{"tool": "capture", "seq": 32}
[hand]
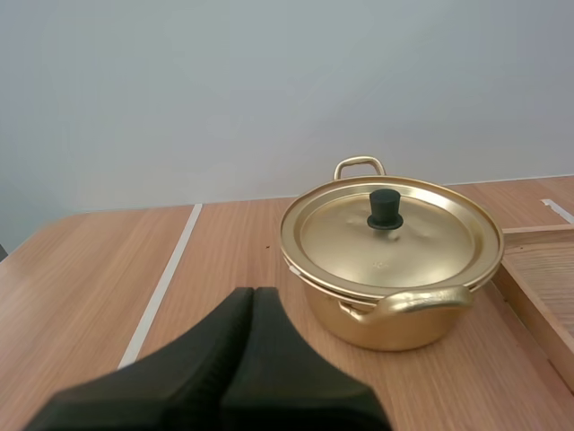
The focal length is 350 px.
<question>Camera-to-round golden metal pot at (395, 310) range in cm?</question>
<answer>approx. 19.3 cm</answer>
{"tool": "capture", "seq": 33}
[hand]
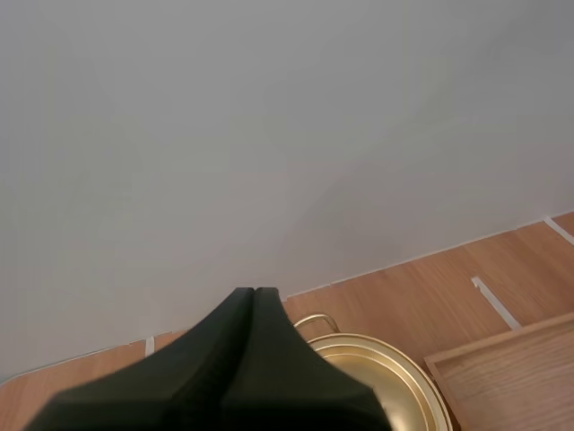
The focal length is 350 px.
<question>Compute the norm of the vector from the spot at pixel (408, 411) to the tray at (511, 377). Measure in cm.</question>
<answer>approx. 14.7 cm</answer>
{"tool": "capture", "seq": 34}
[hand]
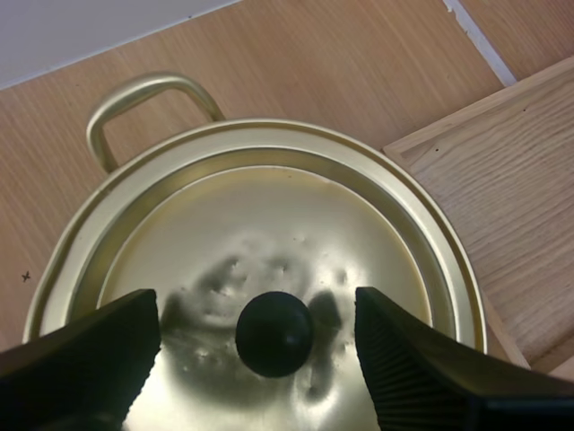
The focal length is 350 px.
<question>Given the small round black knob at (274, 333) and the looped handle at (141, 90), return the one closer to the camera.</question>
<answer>the small round black knob</answer>
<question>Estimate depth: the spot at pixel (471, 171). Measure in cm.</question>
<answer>approx. 22.7 cm</answer>
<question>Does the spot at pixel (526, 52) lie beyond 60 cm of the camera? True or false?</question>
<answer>false</answer>
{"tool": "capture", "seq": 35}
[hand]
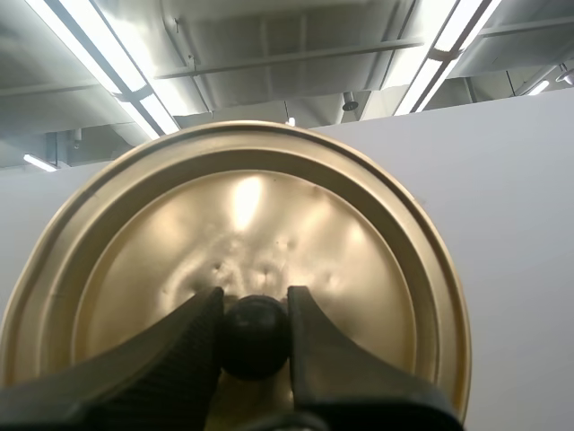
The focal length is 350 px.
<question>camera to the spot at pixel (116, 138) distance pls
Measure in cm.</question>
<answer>approx. 204.4 cm</answer>
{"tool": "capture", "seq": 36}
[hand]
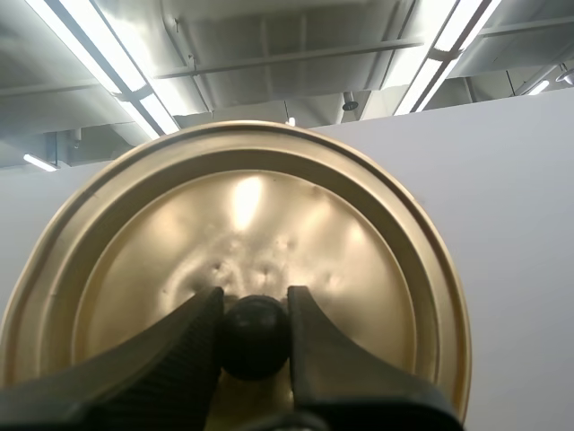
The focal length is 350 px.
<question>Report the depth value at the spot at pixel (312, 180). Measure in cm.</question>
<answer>approx. 17.2 cm</answer>
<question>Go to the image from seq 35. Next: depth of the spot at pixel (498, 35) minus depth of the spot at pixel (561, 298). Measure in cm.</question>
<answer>approx. 103.6 cm</answer>
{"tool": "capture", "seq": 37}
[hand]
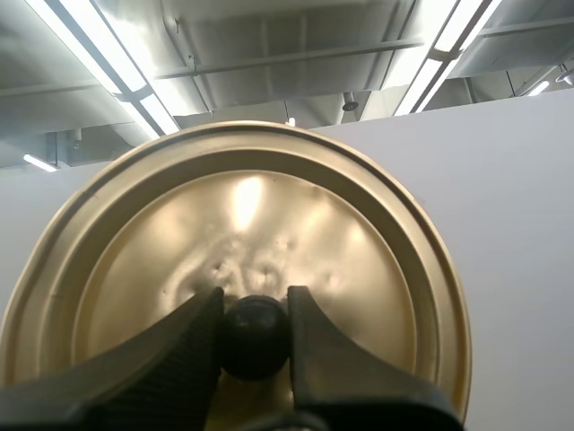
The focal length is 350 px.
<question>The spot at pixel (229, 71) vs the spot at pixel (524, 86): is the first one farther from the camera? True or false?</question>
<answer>false</answer>
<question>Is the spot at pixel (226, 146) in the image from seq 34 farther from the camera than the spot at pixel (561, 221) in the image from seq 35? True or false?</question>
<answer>false</answer>
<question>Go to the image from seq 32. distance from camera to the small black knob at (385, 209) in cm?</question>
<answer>approx. 26.3 cm</answer>
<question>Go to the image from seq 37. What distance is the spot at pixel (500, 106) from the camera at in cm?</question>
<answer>approx. 47.4 cm</answer>
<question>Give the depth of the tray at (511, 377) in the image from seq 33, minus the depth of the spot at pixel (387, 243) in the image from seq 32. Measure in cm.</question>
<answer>11.2 cm</answer>
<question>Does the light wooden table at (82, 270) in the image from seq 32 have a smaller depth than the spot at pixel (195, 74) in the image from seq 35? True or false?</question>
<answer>true</answer>
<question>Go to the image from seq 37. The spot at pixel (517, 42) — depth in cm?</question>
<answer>approx. 144.3 cm</answer>
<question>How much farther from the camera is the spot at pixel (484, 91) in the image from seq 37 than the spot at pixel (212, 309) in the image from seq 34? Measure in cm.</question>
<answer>198.5 cm</answer>
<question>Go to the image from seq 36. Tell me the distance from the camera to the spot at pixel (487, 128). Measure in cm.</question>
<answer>approx. 46.0 cm</answer>
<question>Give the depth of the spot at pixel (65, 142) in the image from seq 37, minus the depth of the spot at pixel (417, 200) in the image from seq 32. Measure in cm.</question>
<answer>168.3 cm</answer>
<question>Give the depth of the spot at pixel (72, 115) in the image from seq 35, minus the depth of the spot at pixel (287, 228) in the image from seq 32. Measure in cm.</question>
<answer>122.6 cm</answer>
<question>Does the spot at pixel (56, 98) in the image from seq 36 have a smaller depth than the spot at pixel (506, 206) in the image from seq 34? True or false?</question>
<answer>false</answer>
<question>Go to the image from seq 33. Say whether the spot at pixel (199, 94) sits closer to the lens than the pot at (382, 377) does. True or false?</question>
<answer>true</answer>
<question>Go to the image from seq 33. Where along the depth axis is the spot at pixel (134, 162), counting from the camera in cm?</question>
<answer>approx. 30.0 cm</answer>
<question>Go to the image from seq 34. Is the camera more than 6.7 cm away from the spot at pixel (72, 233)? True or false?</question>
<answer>true</answer>
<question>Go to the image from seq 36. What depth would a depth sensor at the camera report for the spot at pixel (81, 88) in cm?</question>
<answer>approx. 133.3 cm</answer>
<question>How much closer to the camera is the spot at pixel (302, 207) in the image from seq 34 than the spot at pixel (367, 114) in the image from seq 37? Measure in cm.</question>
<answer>171.0 cm</answer>
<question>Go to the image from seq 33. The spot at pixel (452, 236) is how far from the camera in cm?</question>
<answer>approx. 50.1 cm</answer>
